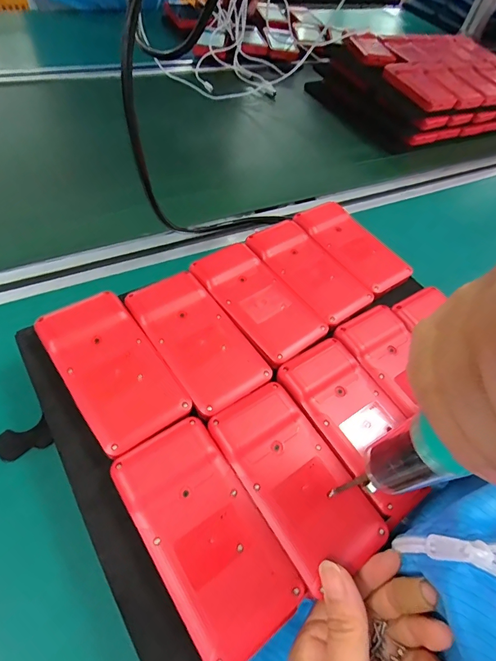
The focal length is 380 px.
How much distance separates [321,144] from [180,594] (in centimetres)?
65.0

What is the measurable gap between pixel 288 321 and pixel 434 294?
0.141 m

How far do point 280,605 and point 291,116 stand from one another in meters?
0.705

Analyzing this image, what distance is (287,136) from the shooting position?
0.631 m

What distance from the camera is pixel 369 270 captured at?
1.164 ft

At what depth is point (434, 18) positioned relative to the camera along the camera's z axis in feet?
4.525

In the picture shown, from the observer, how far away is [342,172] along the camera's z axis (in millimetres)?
616

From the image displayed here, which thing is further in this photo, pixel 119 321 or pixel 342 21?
pixel 342 21

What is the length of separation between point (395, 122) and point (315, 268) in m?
0.443

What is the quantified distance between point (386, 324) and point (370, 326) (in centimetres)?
1.5

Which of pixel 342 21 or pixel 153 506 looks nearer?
pixel 153 506

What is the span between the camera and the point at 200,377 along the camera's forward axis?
0.265 meters

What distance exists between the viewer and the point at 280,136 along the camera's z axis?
629 millimetres

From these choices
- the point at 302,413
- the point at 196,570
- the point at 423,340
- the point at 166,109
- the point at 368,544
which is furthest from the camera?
the point at 166,109

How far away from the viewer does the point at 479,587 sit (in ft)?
0.527

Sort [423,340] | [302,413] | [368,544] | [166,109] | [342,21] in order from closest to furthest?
[423,340]
[368,544]
[302,413]
[166,109]
[342,21]

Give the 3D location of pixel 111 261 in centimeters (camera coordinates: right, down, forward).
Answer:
(-14.3, -7.2, 39.1)

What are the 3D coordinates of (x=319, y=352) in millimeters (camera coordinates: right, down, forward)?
(55, 17, 289)

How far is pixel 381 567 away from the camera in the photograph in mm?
215

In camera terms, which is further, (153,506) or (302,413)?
(302,413)

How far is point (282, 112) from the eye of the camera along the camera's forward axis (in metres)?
0.676

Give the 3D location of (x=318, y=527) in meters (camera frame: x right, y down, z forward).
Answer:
(0.042, 0.117, 0.223)

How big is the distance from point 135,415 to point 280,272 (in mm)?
175
